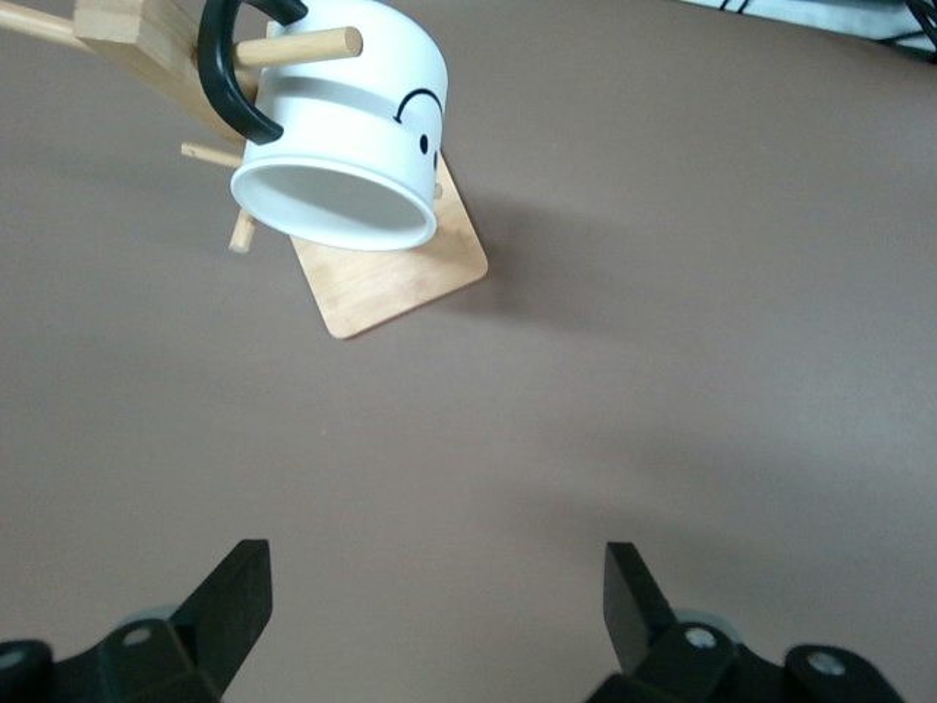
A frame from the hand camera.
how much up/down does the arm need to go, in the gripper's frame, to face the mug straight on
A rough figure will do. Answer: up 15 centimetres
How far ahead of your fingertips is the mug, counting only the way the gripper faces? A rough figure will do. Answer: 7 centimetres
How big is the sideways gap from the hand to the mug, and which way? A rough figure will do. Answer: left 4 centimetres
